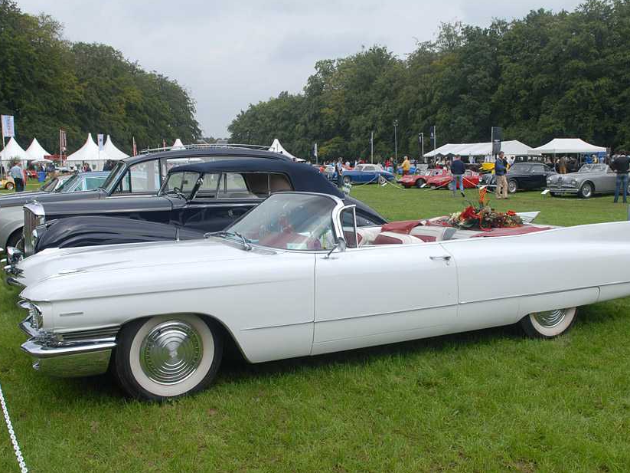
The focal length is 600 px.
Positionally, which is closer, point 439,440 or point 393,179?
point 439,440

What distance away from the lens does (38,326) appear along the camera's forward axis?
11.9ft

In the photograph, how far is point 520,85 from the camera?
6301 centimetres

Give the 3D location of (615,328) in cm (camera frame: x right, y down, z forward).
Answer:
(267, 82, 525)

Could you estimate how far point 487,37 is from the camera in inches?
2703

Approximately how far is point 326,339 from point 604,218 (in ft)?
39.6

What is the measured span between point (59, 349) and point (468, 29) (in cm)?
7427

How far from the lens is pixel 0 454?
3327mm

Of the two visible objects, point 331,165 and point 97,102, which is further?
point 97,102

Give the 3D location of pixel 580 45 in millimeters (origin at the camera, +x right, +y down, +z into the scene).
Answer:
(25718, -18463, 57003)

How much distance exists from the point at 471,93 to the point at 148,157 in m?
64.8

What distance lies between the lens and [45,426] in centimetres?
363

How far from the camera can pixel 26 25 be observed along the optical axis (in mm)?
69668

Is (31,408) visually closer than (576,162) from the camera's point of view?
Yes

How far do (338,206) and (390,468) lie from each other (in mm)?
1959

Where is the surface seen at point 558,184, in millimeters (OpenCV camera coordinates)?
(9151, -1957, 22228)

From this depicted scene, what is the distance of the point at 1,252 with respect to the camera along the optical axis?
8.63 meters

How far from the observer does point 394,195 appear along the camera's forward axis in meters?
25.5

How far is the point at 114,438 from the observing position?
3.45m

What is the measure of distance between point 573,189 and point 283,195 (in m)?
19.3

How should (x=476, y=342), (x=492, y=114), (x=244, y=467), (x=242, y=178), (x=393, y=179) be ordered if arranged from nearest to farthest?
(x=244, y=467), (x=476, y=342), (x=242, y=178), (x=393, y=179), (x=492, y=114)

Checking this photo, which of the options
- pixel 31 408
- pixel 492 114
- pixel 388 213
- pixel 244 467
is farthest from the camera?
pixel 492 114

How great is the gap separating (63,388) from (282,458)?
1.82 metres
